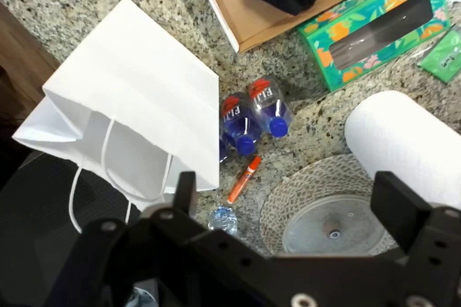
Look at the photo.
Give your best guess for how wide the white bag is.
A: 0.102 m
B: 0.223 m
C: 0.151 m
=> B
